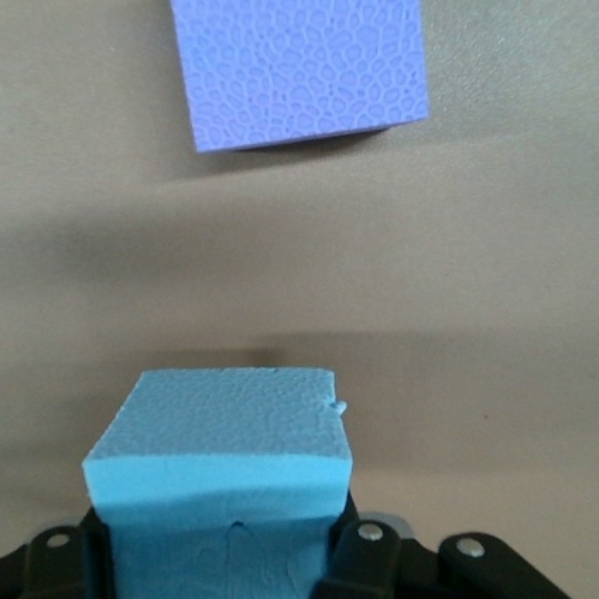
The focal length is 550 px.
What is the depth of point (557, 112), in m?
0.180
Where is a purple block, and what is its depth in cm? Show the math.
Position in the image: (295, 47)
Edges: (178, 53), (423, 33)
Size in pixels = √((423 − 178)² + (53 − 33)²) = 246 px
Actual size ≈ 5.6 cm
Depth = focal length × actual size / size in pixels = 550 × 5.6 / 246 = 12.5 cm
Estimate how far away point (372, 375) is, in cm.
20.7
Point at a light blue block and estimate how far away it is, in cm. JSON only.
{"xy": [218, 492], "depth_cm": 11.6}
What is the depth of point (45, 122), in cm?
18.8
